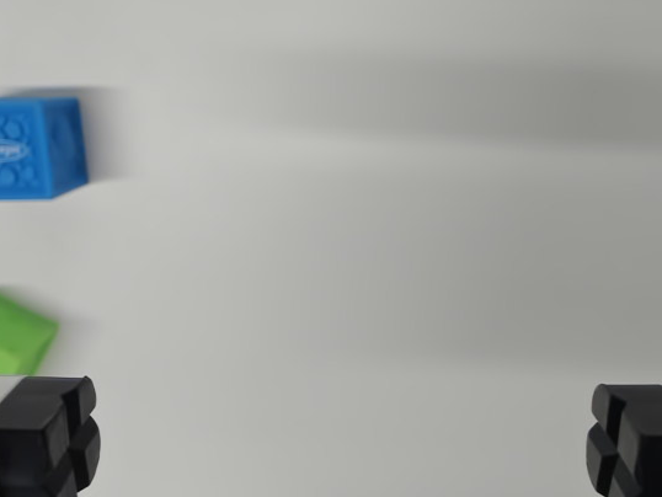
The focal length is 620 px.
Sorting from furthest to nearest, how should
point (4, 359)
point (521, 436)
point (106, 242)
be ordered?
point (521, 436), point (106, 242), point (4, 359)

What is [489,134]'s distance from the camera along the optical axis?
1.254 ft

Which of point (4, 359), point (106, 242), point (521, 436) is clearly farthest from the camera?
point (521, 436)

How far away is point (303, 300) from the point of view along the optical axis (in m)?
0.411

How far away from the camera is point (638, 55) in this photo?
0.369m

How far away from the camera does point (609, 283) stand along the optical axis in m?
0.405

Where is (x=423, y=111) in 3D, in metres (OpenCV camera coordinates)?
(0.057, -0.084, 0.379)

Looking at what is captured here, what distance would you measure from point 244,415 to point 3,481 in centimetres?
34.8

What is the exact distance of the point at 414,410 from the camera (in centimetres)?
42.9

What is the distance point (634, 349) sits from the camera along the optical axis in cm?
41.6

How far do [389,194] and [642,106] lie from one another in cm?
16.5

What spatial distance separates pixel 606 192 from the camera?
1.279 feet

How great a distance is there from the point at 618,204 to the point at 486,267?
0.092 meters

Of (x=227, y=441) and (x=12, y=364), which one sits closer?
(x=12, y=364)

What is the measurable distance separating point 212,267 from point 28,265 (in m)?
0.115

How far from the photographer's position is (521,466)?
439 millimetres

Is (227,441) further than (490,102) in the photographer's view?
Yes

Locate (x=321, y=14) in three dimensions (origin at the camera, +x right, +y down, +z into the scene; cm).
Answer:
(-0.5, -13.8, 36.6)

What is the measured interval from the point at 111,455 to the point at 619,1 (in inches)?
17.26

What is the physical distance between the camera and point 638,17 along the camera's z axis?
36.4cm

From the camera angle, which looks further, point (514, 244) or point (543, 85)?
point (514, 244)

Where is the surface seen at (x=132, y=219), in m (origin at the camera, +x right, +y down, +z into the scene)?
(-0.125, -0.018, 0.399)

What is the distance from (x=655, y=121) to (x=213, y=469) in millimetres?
370
